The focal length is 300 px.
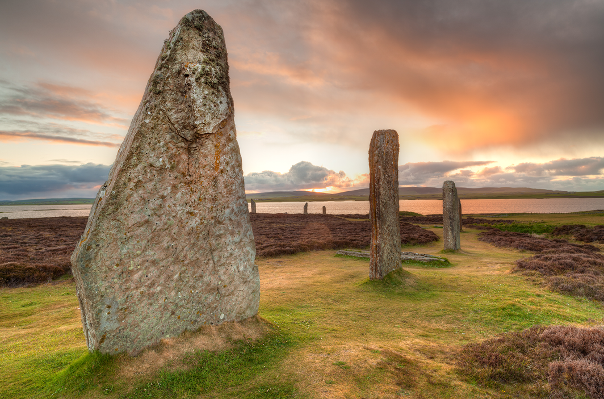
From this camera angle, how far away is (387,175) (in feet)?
31.1

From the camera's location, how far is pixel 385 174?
372 inches

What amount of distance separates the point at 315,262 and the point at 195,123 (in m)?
10.7

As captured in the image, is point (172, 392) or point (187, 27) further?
point (187, 27)

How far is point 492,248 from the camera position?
17.3 meters

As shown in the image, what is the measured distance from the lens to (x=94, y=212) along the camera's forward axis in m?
4.30

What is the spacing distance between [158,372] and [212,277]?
4.70ft

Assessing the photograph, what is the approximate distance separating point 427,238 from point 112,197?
19548 mm

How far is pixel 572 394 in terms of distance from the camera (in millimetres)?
3281

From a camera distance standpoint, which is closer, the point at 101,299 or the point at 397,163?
the point at 101,299

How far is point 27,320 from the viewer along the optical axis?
287 inches

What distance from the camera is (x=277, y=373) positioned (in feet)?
13.4

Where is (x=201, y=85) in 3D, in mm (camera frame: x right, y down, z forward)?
(-1592, -1804, 4730)

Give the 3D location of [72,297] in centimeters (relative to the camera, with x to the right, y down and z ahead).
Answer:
(-731, 313, 948)

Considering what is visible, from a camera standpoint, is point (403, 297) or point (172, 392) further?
point (403, 297)

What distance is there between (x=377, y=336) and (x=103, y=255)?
4.78m

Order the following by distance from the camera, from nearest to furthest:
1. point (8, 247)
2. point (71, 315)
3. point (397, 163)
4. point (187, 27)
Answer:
point (187, 27), point (71, 315), point (397, 163), point (8, 247)

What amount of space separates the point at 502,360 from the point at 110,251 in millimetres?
5627

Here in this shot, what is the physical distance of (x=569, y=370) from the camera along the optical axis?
3596mm

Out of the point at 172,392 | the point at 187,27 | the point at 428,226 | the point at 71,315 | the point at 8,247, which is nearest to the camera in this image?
the point at 172,392

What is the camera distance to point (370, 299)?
805 centimetres

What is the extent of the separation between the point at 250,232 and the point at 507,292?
7.26 meters

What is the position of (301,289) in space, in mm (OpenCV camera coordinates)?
(-9, 2747, 9117)
